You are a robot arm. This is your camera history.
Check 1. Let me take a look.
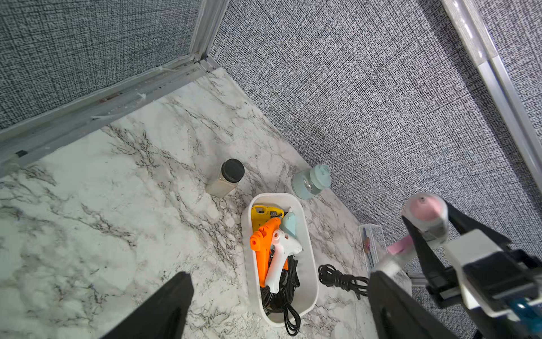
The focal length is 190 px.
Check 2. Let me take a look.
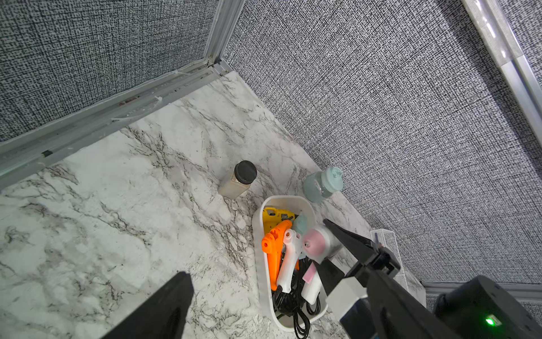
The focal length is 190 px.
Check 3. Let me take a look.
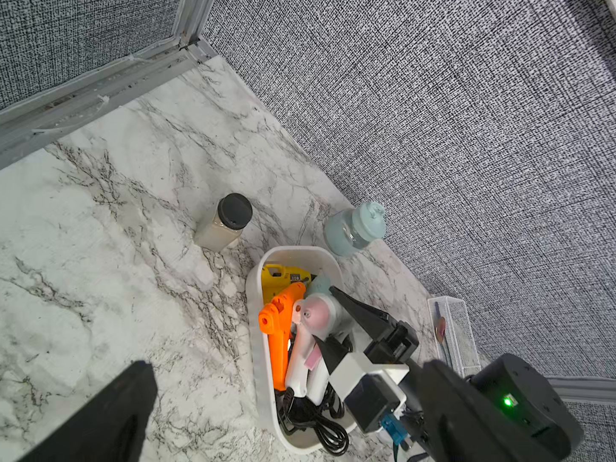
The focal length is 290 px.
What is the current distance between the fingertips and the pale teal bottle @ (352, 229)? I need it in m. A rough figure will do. The gap from the gripper tips to the pale teal bottle @ (352, 229) is around 0.44 m.
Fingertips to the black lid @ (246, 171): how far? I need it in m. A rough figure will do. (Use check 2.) The distance separating the black lid @ (246, 171) from the fingertips is 0.28 m.
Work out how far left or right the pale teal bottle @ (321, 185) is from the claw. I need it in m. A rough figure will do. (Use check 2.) The lateral offset of the pale teal bottle @ (321, 185) from the gripper fingertips is 0.12 m right.
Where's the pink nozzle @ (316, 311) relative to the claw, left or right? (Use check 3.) The lateral correction needed for the pink nozzle @ (316, 311) is to the right.
